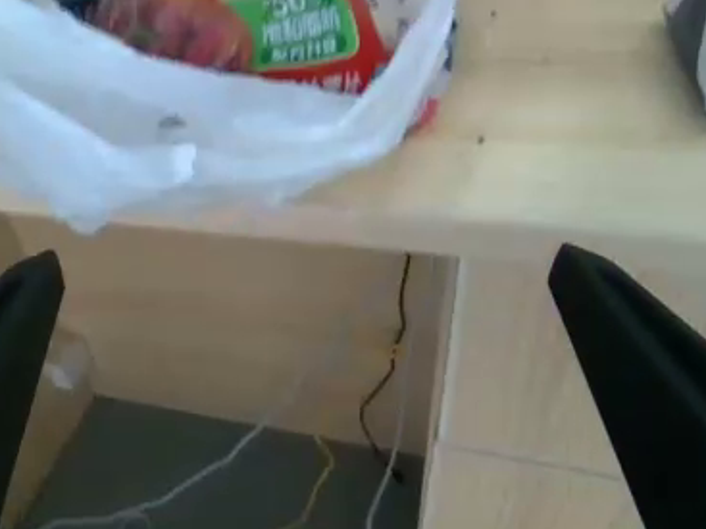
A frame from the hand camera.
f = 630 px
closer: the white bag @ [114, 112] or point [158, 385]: the white bag @ [114, 112]
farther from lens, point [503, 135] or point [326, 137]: point [503, 135]
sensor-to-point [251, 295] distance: 106.8 centimeters
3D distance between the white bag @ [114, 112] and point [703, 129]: 24.1 centimeters
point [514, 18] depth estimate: 39.5 centimeters
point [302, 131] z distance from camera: 22.4 centimeters
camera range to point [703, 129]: 29.1 centimeters
